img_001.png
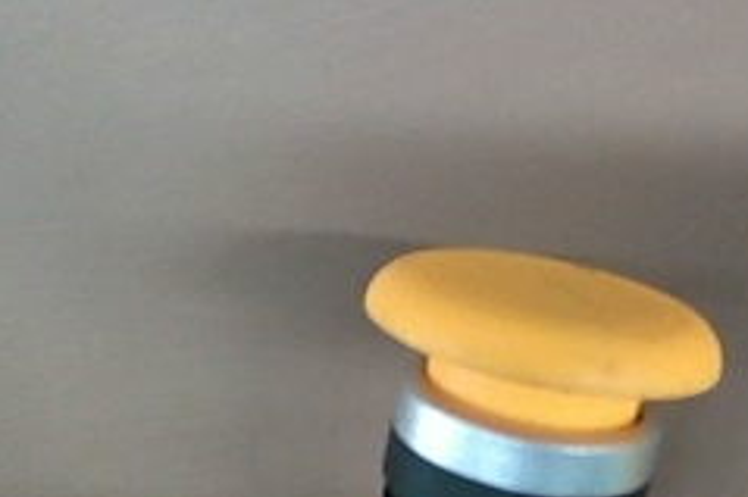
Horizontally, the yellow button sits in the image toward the right.
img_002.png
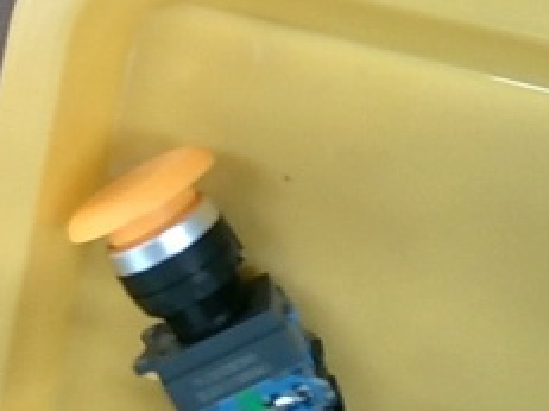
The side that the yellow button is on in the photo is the left.
